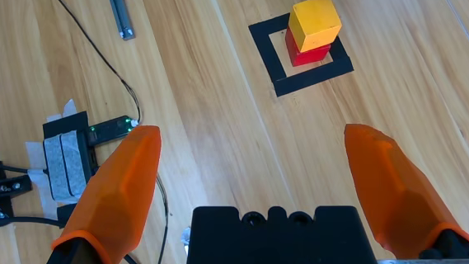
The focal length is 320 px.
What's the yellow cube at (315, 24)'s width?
Just about 5.0 cm.
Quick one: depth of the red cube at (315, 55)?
It's about 38.4 cm away.
